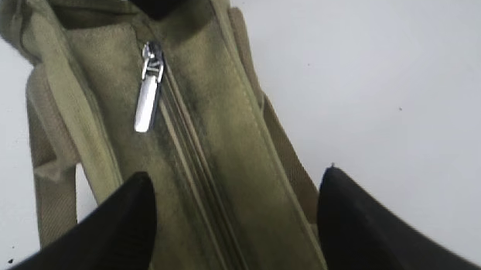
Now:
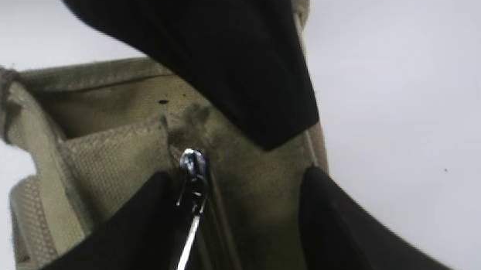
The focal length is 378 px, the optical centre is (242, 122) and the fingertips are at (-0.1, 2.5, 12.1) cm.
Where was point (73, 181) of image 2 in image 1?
[73, 54]
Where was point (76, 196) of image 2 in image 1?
[76, 65]
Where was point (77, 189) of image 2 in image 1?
[77, 60]
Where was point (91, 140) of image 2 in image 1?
[84, 32]
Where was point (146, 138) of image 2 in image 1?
[121, 34]
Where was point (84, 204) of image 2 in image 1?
[82, 71]
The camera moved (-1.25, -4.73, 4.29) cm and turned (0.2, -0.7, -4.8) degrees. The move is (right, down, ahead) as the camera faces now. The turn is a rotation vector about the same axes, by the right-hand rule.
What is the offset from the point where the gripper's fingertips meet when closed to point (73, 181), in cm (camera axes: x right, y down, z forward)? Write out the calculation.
Same point in image 1: (73, 54)
Lens distortion: small
Without the rotation = (73, 54) rotated by (-0.2, 0.7, 4.8) degrees = (85, 42)
Disparity in y = 42 - 181 = -139 px
Pixels from centre = 42 - 122 = -80 px
Depth = (focal length × move down - pixels from centre × move ahead) / disparity = (378 × (-4.73) - (-80) × 4.29) / (-139) = (-1787.94 - (-343.2)) / (-139) = -1444.74 / (-139) = 10.4 cm
Right of the camera = (x - centre x) × depth / focal length = (73 - 242) × 10.4 / 378 = -4.6 cm
Down from the camera = (y - centre y) × depth / focal length = (181 - 122) × 10.4 / 378 = 1.6 cm
From the fingertips = (right, down, depth) - fingertips = (-4.6, 1.6, 10.4) - (-0.1, 2.5, 12.1) = (-4.5, -0.9, -1.7) cm
Is that point where the fingertips would close? maybe
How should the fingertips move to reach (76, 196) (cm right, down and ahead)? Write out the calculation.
Same point in image 1: (76, 65)
Lens distortion: small
Without the rotation = (76, 65) rotated by (-0.2, 0.7, 4.8) degrees = (87, 53)
Disparity in y = 53 - 196 = -143 px
Pixels from centre = 53 - 122 = -69 px
Depth = (focal length × move down - pixels from centre × move ahead) / disparity = (378 × (-4.73) - (-69) × 4.29) / (-143) = (-1787.94 - (-296.01)) / (-143) = -1491.93 / (-143) = 10.4 cm
Right of the camera = (x - centre x) × depth / focal length = (76 - 242) × 10.4 / 378 = -4.6 cm
Down from the camera = (y - centre y) × depth / focal length = (196 - 122) × 10.4 / 378 = 2.0 cm
From the fingertips = (right, down, depth) - fingertips = (-4.6, 2.0, 10.4) - (-0.1, 2.5, 12.1) = (-4.5, -0.5, -1.7) cm
Is that point where the fingertips would close? maybe
